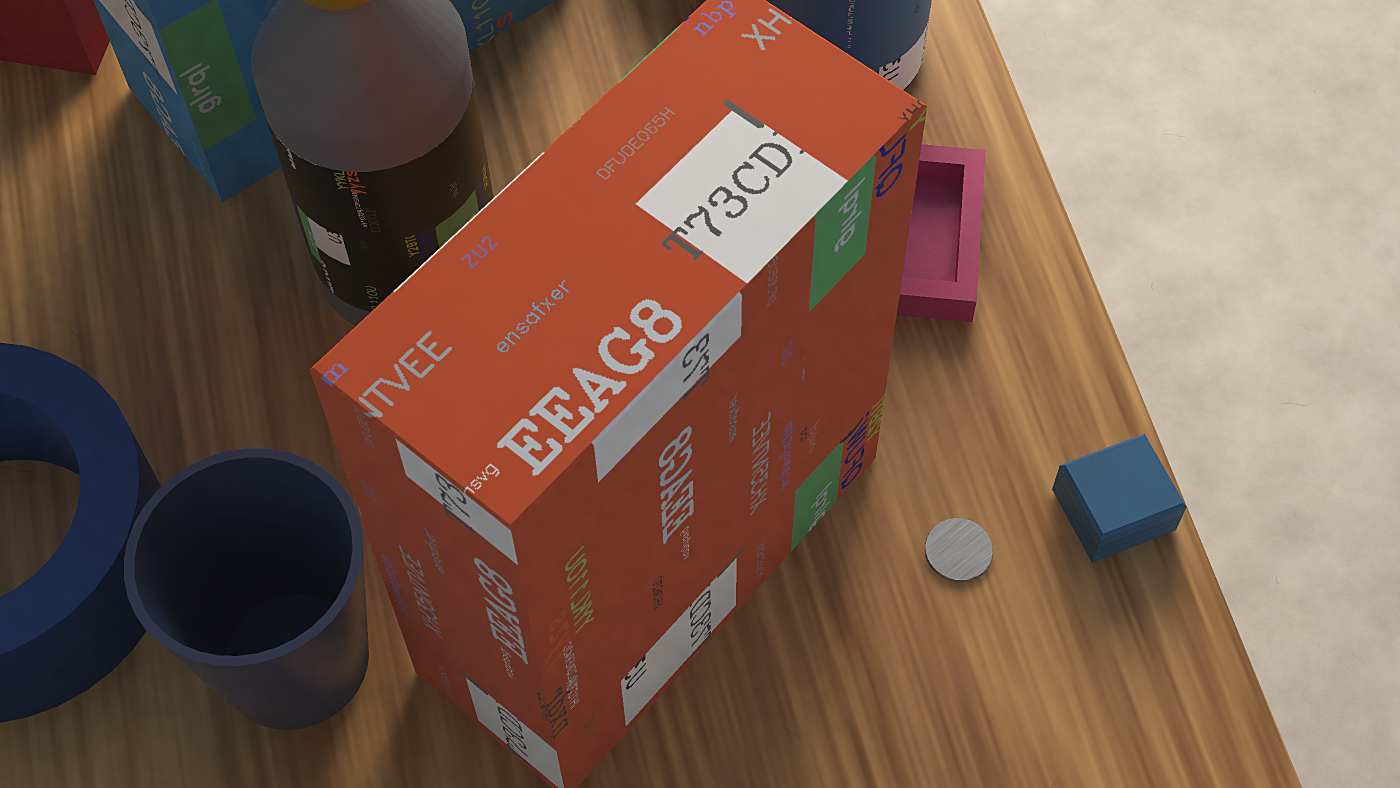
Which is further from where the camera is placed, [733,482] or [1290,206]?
[1290,206]

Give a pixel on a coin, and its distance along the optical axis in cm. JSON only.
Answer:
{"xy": [958, 550], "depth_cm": 67.9}

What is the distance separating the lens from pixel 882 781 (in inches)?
25.34

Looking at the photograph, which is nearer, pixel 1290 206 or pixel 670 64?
pixel 670 64

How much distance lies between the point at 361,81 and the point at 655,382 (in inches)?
6.98

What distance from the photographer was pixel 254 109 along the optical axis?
28.46 inches

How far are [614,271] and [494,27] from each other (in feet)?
0.999

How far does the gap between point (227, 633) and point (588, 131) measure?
0.234m

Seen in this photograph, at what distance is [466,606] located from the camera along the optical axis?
0.550m

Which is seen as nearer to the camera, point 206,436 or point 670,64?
point 670,64

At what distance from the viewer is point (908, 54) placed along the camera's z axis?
29.45 inches

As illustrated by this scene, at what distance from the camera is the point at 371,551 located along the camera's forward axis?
683mm

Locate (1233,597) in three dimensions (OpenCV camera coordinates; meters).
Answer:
(0.368, 0.141, 1.430)

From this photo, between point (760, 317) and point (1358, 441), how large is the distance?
1.073 meters

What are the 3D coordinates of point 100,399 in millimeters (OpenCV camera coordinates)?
(-190, 2, 656)

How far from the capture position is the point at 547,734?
0.593 metres

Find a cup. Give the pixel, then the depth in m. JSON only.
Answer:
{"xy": [256, 583], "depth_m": 0.660}

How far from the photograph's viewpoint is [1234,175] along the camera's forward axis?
63.00 inches

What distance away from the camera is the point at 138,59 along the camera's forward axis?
0.724m
